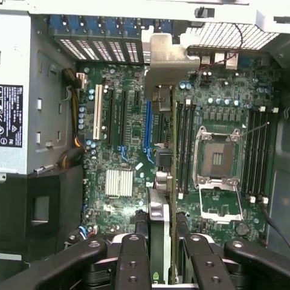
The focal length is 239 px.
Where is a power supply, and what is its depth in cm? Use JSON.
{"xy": [4, 109], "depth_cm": 24.7}
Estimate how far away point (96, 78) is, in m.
0.387
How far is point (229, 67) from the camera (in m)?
0.350
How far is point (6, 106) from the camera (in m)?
0.246
